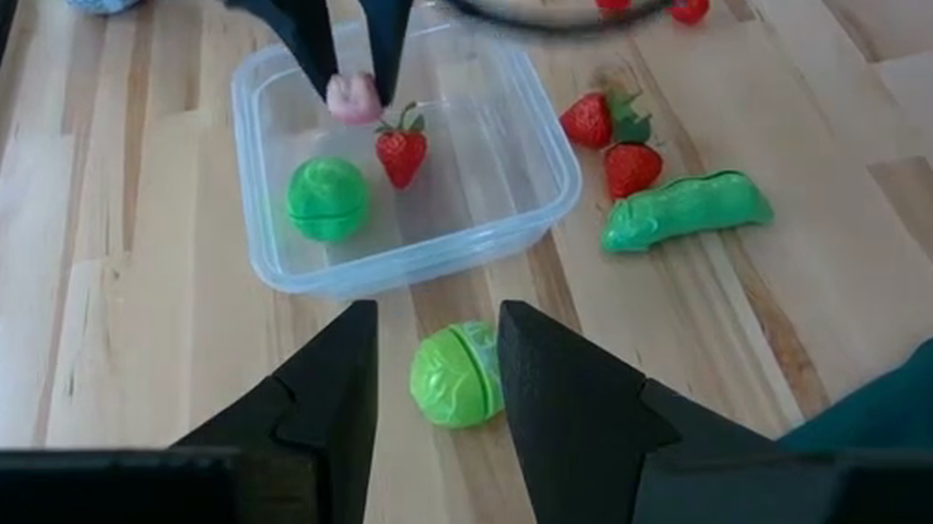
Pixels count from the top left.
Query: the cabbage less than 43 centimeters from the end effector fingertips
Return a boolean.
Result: True
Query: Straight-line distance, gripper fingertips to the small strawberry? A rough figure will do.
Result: Around 26 centimeters to the small strawberry.
